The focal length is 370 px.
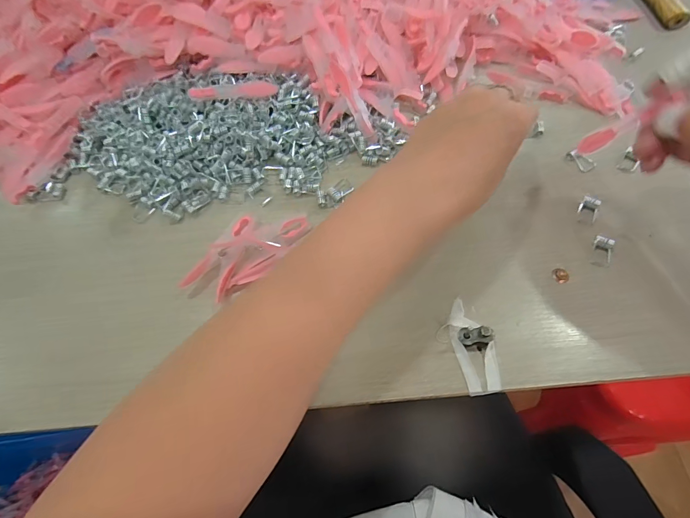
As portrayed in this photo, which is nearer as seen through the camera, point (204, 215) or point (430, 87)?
point (204, 215)

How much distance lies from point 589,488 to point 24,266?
0.518 m

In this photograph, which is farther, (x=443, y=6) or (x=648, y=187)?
(x=443, y=6)

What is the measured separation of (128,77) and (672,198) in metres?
0.494

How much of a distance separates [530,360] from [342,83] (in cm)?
27.0

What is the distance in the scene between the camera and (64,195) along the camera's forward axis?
338mm

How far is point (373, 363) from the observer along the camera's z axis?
25.1 centimetres

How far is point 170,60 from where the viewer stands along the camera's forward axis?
0.346 m

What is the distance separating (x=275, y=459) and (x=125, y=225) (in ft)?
0.800

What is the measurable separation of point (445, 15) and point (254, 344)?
1.204 feet

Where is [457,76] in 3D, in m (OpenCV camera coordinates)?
(0.112, -0.183, 0.366)

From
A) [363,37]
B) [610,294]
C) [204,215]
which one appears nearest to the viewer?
[610,294]

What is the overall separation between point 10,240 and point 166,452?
288mm

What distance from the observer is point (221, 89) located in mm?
342

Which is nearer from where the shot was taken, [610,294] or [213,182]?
[610,294]

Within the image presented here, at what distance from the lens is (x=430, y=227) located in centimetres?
20.1

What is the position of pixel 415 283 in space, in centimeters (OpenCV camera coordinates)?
(5.3, 1.8, 27.6)

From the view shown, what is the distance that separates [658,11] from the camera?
39.3 cm

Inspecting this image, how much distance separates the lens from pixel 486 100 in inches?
8.99

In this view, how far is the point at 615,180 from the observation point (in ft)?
0.991

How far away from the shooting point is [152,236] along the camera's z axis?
0.310 m

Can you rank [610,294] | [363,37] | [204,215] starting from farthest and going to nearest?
1. [363,37]
2. [204,215]
3. [610,294]

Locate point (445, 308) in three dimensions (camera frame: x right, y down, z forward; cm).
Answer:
(7.2, 3.6, 26.5)
